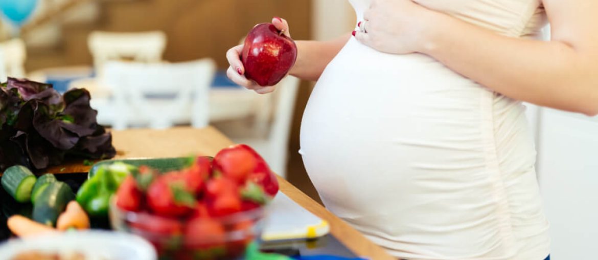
distance from camera to the green bell pepper = 4 feet
further back: the orange carrot at x=27, y=227 or the red apple = the red apple
